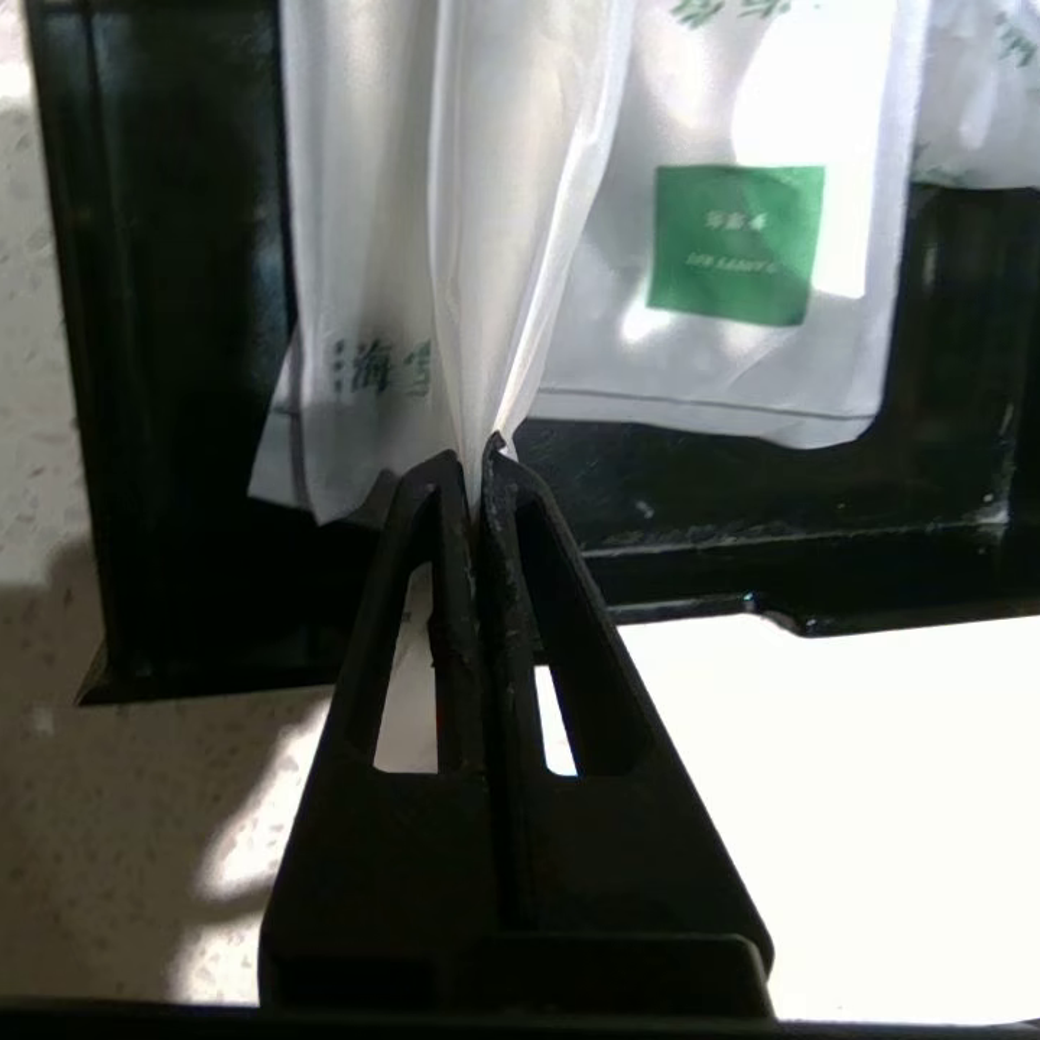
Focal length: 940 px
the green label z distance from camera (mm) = 171
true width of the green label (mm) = 29
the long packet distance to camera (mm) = 144
